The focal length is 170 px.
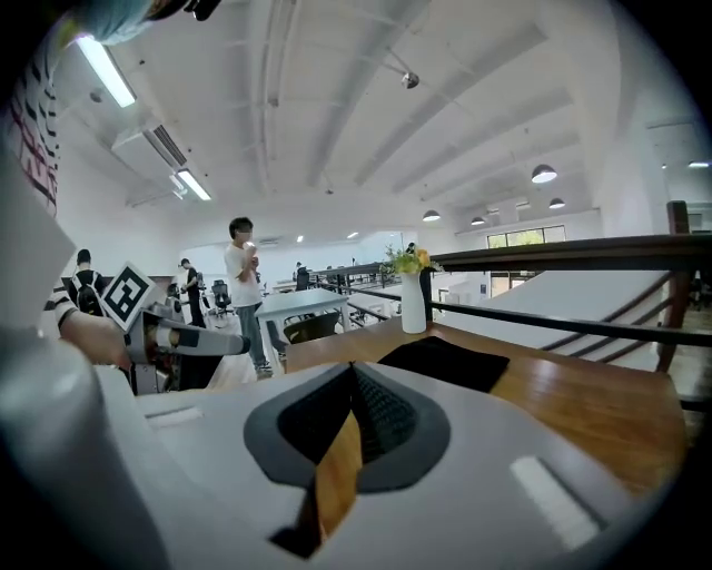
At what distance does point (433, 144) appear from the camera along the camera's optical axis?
10.260ft

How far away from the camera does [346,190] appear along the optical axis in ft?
16.080

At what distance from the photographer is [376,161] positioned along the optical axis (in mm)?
3849

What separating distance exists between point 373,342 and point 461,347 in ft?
1.078

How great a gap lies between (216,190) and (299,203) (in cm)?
243.4

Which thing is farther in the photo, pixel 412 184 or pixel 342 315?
pixel 412 184

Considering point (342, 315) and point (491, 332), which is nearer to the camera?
point (491, 332)

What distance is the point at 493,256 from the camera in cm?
52.2

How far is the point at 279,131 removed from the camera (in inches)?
98.02

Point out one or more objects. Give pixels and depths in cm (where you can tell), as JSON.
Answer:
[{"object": "bag", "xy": [445, 363], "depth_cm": 43.2}, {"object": "tabletop", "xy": [590, 406]}]

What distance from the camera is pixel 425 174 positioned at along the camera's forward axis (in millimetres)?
4158

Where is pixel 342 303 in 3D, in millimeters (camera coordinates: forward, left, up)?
(1651, 118, -226)

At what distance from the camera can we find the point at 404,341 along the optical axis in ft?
2.044

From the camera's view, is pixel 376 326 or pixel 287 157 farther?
pixel 287 157

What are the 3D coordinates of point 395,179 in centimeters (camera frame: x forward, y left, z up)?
(468.0, -127.8, 310.5)

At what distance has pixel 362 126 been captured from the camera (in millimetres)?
2697

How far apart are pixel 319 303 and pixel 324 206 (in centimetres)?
405.3

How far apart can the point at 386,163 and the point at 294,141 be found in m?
2.357
